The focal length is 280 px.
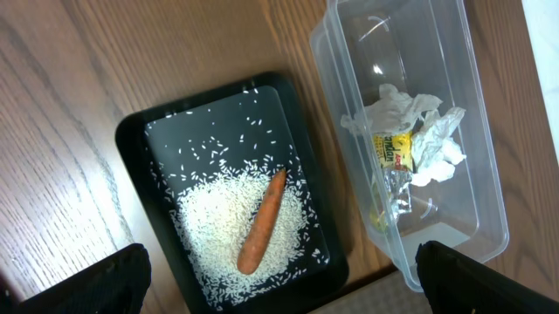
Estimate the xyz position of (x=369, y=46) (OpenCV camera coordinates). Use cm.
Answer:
(11.1, -14.1, 35.8)

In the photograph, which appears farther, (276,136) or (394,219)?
(276,136)

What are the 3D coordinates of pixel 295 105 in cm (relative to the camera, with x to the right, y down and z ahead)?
(1.7, -6.0, 33.2)

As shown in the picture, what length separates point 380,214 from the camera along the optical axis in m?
0.310

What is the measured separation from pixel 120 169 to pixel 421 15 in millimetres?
378

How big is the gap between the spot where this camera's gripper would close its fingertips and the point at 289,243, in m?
0.281

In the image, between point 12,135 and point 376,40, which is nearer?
point 12,135

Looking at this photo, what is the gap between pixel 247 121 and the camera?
33.6cm

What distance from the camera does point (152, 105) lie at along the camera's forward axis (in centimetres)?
31.4

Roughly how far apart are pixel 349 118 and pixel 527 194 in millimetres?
364

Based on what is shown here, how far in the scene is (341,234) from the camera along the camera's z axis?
38.2cm

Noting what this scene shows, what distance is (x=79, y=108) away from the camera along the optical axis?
300 millimetres

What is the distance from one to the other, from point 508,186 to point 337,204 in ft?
0.932

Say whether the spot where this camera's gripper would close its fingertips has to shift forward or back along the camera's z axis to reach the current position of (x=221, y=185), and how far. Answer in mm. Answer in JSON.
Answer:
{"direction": "forward", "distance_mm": 243}

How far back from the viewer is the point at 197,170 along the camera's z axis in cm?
33.1

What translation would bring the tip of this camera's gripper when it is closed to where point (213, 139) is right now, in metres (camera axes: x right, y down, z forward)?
(-0.078, -0.055, 0.235)

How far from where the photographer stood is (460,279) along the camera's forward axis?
7.4cm

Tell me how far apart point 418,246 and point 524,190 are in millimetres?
228

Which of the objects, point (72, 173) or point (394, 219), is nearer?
point (394, 219)

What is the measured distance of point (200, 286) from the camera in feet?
1.145

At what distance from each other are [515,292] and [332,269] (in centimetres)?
33.8

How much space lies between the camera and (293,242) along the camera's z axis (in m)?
0.366

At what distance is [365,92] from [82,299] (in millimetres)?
356

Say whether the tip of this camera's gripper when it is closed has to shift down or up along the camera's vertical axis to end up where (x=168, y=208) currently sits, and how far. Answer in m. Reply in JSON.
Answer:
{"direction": "down", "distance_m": 0.026}

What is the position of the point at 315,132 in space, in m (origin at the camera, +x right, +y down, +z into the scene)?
(0.043, -0.032, 0.357)
